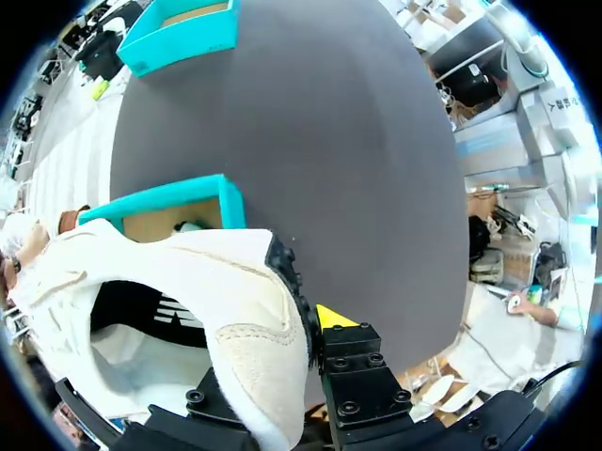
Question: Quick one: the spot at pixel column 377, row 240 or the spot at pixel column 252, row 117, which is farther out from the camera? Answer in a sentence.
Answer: Between the spot at pixel column 252, row 117 and the spot at pixel column 377, row 240, the one lying at greater depth is the spot at pixel column 377, row 240.

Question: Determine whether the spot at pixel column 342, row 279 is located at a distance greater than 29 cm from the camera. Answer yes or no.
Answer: yes

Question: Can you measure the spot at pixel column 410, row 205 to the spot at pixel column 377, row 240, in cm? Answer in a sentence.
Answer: In the real scene, the spot at pixel column 410, row 205 and the spot at pixel column 377, row 240 are separated by 12.5 cm, point to point.

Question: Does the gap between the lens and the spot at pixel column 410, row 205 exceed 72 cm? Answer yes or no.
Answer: no

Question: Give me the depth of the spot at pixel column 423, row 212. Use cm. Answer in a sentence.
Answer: The estimated depth of the spot at pixel column 423, row 212 from the camera is 42.8 cm.

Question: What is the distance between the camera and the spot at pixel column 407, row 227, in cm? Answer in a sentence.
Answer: The spot at pixel column 407, row 227 appears at a camera distance of 42.1 cm.

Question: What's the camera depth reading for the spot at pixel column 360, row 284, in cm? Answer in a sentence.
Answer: The z-distance from the camera to the spot at pixel column 360, row 284 is 40.7 cm.

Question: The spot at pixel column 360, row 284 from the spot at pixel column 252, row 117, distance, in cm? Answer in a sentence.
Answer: Going straight from the spot at pixel column 360, row 284 to the spot at pixel column 252, row 117 covers 41.9 cm.

